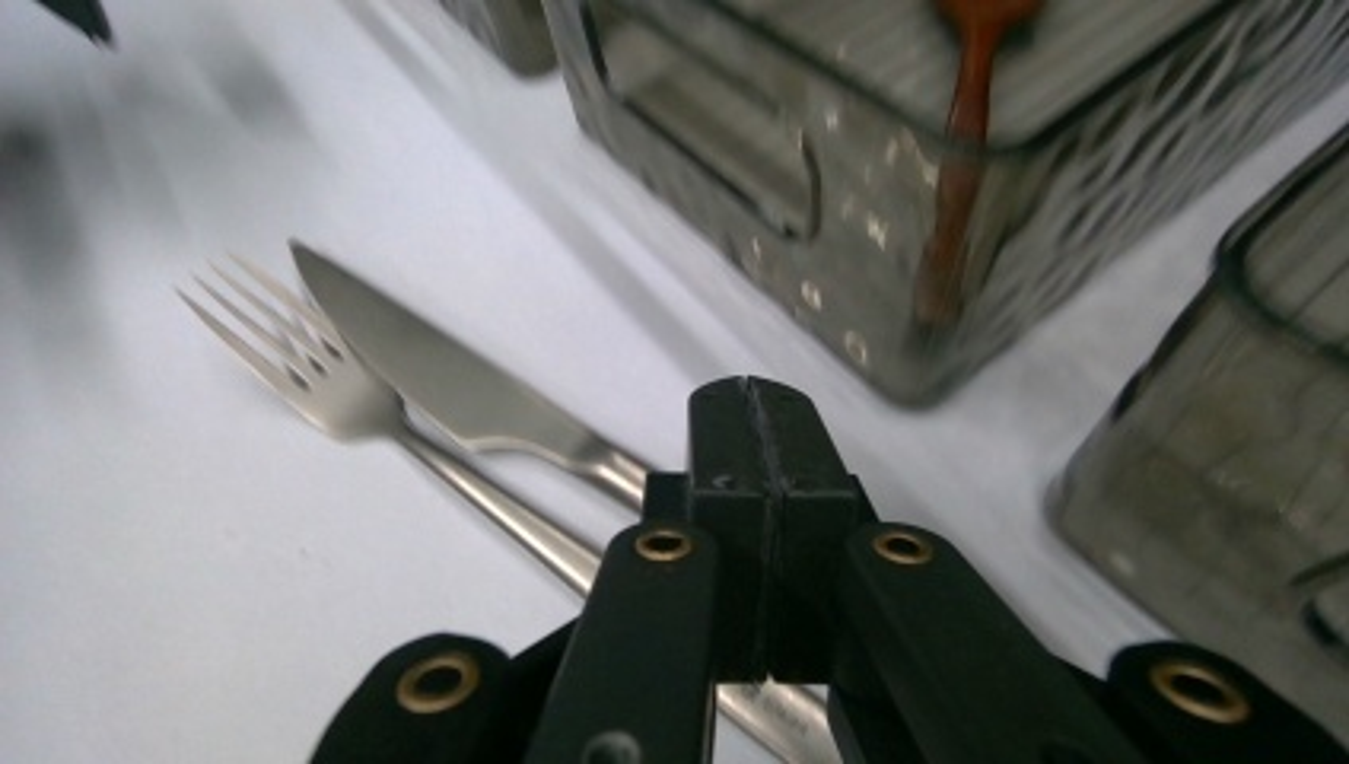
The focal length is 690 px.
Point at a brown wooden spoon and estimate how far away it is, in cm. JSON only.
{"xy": [940, 265], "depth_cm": 11.9}
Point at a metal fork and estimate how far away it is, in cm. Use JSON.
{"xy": [307, 364], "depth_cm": 19.3}
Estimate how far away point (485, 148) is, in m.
0.231
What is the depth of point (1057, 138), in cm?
9.7
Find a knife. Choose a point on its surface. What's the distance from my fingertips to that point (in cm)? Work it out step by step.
Where the fingertips would meet: pixel (728, 422), depth ≈ 11.2 cm
Knife: pixel (488, 412), depth ≈ 16.8 cm
Ahead = object depth - fingertip depth = 16.8 - 11.2 = 5.6 cm
Right of the fingertips ≈ -5.4 cm
Down from the fingertips ≈ 0.1 cm
Distance = √(ahead² + right² + down²) = √(5.6² + (-5.4)² + 0.1²) = 7.8 cm
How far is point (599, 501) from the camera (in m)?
0.158
